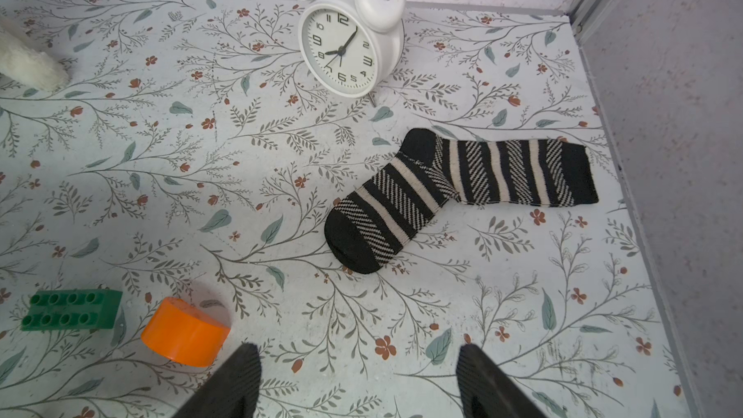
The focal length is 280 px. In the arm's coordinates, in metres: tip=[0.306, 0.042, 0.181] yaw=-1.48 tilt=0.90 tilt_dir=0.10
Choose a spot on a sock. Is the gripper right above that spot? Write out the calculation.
Sock: pixel (537, 172)
Spot straight below the gripper: (360, 350)
Error right in the picture ≈ 0.202 m
Error up in the picture ≈ 0.172 m
Picture right, in the arm's axes = (cos(yaw), sin(yaw)) = (cos(-1.48), sin(-1.48)) = (0.091, -0.996)
Picture up, in the arm's axes = (-sin(yaw), cos(yaw)) = (0.996, 0.091)
Move = error right × picture right + error up × picture up = 0.202 × (0.091, -0.996) + 0.172 × (0.996, 0.091) = (0.190, -0.186) m
Target = tip + move = (0.306, 0.042) + (0.190, -0.186) = (0.496, -0.144) m
Length of the move = √(0.190² + (-0.186)²) = 0.266 m
Lined up (within 0.02 m)? 0.266 ≥ 0.02, so no
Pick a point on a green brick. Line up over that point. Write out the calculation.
Green brick: pixel (61, 309)
Spot straight below the gripper: (360, 350)
Error right in the picture ≈ -0.266 m
Error up in the picture ≈ 0.029 m
Picture right, in the arm's axes = (cos(yaw), sin(yaw)) = (cos(-1.48), sin(-1.48)) = (0.091, -0.996)
Picture up, in the arm's axes = (-sin(yaw), cos(yaw)) = (0.996, 0.091)
Move = error right × picture right + error up × picture up = -0.266 × (0.091, -0.996) + 0.029 × (0.996, 0.091) = (0.005, 0.268) m
Target = tip + move = (0.306, 0.042) + (0.005, 0.268) = (0.311, 0.310) m
Length of the move = √(0.005² + 0.268²) = 0.268 m
Lined up before moving (within 0.02 m)? 0.268 ≥ 0.02, so no
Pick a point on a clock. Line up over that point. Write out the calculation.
Clock: pixel (351, 29)
Spot straight below the gripper: (360, 350)
Error right in the picture ≈ -0.010 m
Error up in the picture ≈ 0.277 m
Picture right, in the arm's axes = (cos(yaw), sin(yaw)) = (cos(-1.48), sin(-1.48)) = (0.091, -0.996)
Picture up, in the arm's axes = (-sin(yaw), cos(yaw)) = (0.996, 0.091)
Move = error right × picture right + error up × picture up = -0.010 × (0.091, -0.996) + 0.277 × (0.996, 0.091) = (0.275, 0.035) m
Target = tip + move = (0.306, 0.042) + (0.275, 0.035) = (0.581, 0.077) m
Length of the move = √(0.275² + 0.035²) = 0.277 m
Lined up before moving (within 0.02 m)? 0.277 ≥ 0.02, so no
